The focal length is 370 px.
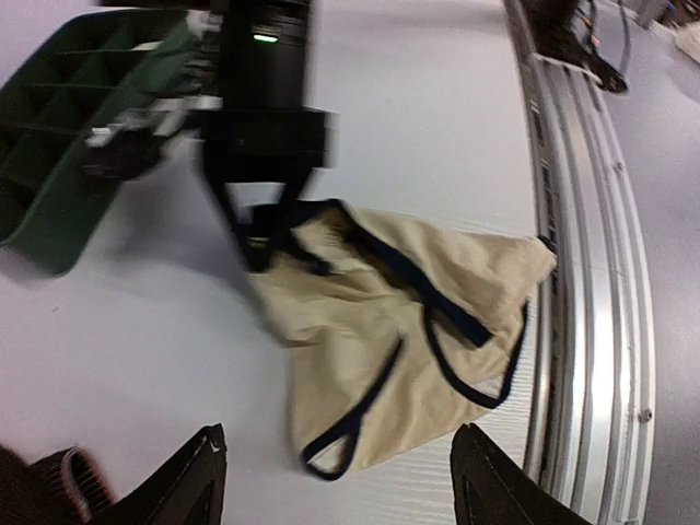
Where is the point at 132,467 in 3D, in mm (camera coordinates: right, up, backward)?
(-154, -158, -217)

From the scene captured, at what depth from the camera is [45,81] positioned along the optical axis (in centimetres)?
33.9

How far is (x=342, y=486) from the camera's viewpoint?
217 mm

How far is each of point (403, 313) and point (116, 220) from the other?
26.9 cm

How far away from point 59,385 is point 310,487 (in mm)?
223

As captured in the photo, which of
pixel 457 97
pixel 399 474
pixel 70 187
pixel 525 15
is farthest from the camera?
pixel 525 15

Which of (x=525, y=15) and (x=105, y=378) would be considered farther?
(x=525, y=15)

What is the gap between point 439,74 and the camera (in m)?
0.38

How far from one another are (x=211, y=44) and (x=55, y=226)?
19.5cm

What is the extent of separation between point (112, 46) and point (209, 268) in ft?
0.99

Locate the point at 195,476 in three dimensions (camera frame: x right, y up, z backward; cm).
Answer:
(-3.3, -5.0, -7.0)

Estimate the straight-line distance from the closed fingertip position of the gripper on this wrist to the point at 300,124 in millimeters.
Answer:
145

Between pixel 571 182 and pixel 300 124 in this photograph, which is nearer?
pixel 300 124

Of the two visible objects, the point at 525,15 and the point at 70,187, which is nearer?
the point at 70,187

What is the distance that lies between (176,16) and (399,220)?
0.34 metres

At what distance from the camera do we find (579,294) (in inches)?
10.18

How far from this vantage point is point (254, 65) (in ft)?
0.56

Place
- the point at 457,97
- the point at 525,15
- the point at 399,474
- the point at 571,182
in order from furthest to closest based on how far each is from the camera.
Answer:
1. the point at 525,15
2. the point at 457,97
3. the point at 571,182
4. the point at 399,474

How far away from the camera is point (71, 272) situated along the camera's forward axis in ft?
0.93

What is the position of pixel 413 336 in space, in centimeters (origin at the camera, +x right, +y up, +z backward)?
(5.2, -5.7, -25.6)

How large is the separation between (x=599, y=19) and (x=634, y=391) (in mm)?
637

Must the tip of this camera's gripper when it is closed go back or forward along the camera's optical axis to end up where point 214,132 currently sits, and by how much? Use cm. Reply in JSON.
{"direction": "forward", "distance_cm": 7.3}

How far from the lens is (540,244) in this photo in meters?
0.26

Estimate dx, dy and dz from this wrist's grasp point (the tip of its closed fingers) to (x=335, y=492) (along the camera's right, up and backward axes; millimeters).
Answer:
(-3, -105, -122)

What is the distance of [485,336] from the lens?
249mm

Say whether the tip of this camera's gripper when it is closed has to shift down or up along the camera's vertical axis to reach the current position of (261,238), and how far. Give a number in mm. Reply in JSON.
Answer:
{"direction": "up", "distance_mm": 63}

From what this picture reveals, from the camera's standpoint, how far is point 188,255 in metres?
0.29
